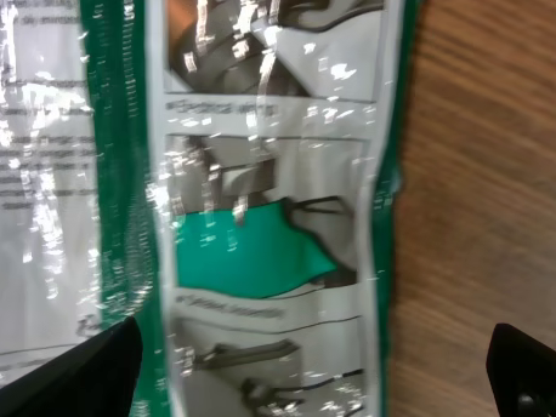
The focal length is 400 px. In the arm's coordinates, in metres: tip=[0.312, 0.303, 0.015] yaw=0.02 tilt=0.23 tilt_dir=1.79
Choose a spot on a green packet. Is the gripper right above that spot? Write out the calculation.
Green packet: at (249, 76)
Spot straight below the gripper: (317, 300)
Offset right in the image ≈ -0.018 m
Offset up in the image ≈ 0.063 m
Image right, in the arm's axes = (cos(yaw), sin(yaw)) = (cos(0.02), sin(0.02)) = (1.000, 0.020)
Image up, in the arm's axes = (-sin(yaw), cos(yaw)) = (-0.020, 1.000)
Move = offset right · image right + offset up · image up = -0.018 · (1.000, 0.020) + 0.063 · (-0.020, 1.000) = (-0.019, 0.063) m
Goal = tip + move = (0.312, 0.303) + (-0.019, 0.063) = (0.293, 0.366) m
Length of the move = √((-0.019)² + 0.063²) = 0.066 m
Lined up (within 0.02 m)? 0.066 ≥ 0.02, so no
